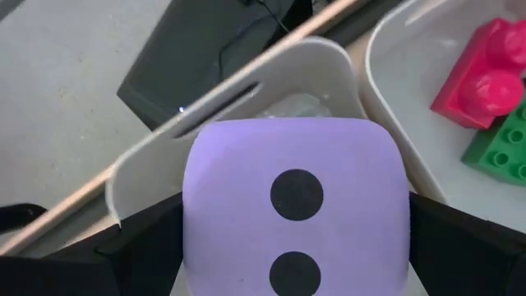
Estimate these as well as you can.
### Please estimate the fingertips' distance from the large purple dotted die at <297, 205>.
About 2.3 centimetres.

